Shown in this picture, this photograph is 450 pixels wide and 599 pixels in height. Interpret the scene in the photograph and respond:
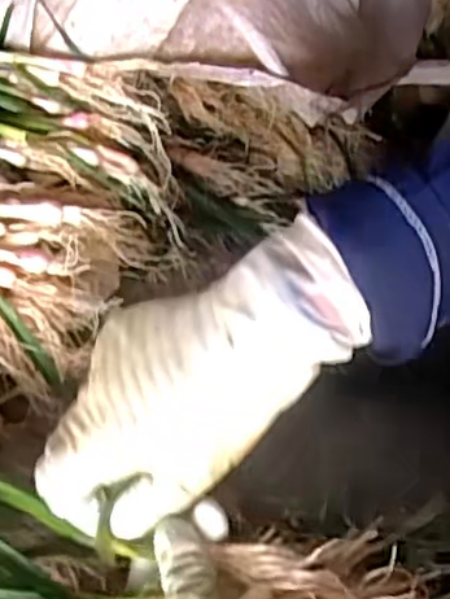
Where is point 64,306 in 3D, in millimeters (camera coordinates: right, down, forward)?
(-100, 3, 502)

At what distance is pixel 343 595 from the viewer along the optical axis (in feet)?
1.140

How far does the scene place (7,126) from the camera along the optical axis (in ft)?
1.708

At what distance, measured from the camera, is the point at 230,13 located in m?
0.581

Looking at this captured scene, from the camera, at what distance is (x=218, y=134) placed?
2.066 ft

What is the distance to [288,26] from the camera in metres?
0.604

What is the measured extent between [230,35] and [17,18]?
6.28 inches

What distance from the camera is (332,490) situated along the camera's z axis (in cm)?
70.7

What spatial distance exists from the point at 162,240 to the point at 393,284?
0.241m

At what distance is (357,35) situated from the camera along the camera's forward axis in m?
0.713

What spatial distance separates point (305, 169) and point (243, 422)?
367 mm

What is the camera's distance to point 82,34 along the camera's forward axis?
21.26 inches

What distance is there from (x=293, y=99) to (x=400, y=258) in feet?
0.893

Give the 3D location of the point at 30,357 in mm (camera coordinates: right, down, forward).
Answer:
(-117, 33, 492)

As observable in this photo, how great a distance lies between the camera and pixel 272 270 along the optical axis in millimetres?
343

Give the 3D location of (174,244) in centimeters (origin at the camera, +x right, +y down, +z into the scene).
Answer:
(-3.5, -4.0, 56.0)

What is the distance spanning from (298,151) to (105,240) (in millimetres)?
216

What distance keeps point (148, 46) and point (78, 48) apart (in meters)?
0.051
